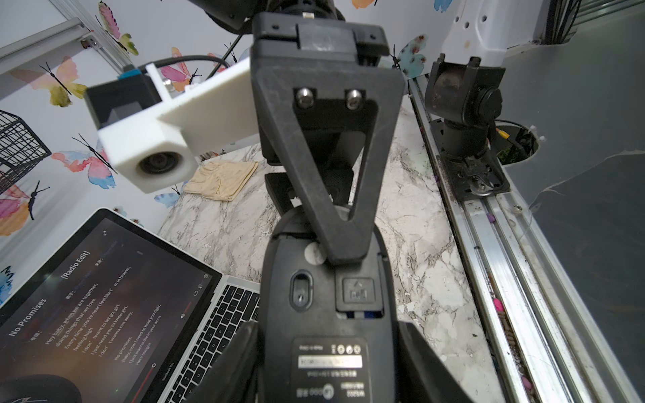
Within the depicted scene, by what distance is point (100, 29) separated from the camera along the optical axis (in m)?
0.550

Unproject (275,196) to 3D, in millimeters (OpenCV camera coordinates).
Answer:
(-33, -5, 149)

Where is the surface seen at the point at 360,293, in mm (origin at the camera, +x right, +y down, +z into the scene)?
(13, 30, 81)

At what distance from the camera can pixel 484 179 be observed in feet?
1.082

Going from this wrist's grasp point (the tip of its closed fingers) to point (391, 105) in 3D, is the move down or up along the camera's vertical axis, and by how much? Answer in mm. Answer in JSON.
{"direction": "up", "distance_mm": 87}

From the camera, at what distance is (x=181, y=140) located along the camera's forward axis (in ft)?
0.351

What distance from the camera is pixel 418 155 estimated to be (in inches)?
17.34

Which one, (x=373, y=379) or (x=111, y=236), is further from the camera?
(x=111, y=236)

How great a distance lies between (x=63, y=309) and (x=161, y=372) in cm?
14.8

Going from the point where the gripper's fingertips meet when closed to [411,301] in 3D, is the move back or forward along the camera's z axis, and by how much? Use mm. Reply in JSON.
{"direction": "forward", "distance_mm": 200}

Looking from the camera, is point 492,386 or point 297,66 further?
point 492,386

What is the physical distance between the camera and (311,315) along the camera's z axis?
81 mm

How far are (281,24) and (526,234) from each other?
1.180ft

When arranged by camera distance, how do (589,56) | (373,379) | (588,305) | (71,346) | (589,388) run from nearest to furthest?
(373,379) < (589,388) < (588,305) < (71,346) < (589,56)

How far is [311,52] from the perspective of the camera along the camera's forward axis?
0.277ft

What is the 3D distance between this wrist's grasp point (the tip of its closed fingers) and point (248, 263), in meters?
0.370

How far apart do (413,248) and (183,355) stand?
0.387m

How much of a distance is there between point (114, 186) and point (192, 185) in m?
0.171

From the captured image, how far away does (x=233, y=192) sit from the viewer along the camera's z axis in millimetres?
577

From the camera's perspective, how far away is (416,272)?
314 mm

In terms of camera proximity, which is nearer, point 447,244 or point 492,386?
point 492,386

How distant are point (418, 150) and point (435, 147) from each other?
0.031 meters

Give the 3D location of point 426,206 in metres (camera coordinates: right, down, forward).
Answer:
(0.164, 0.002, 0.369)

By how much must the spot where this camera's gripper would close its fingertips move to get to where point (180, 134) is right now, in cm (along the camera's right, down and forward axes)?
(-7.0, -8.2, 1.3)

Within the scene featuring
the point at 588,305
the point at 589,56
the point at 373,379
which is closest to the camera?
the point at 373,379

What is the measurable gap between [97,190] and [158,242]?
0.341 metres

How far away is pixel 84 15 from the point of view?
20.68 inches
